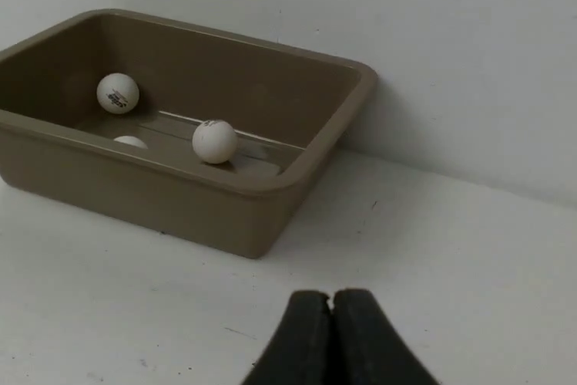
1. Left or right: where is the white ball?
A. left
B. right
A
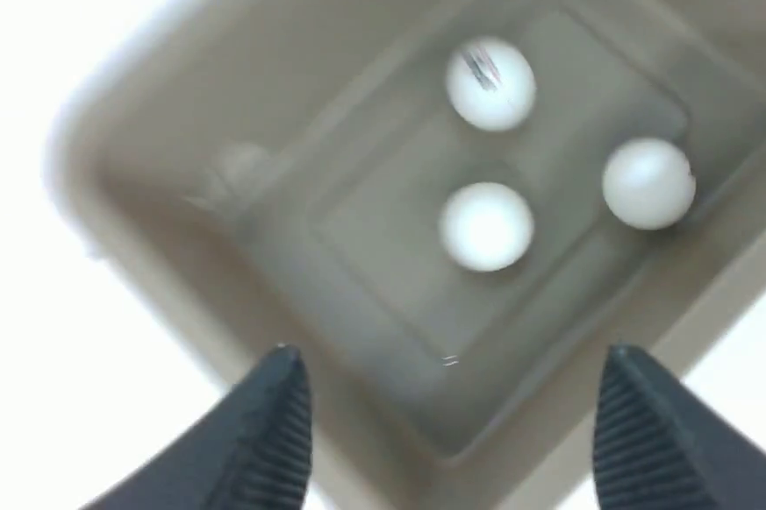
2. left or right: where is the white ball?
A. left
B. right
B
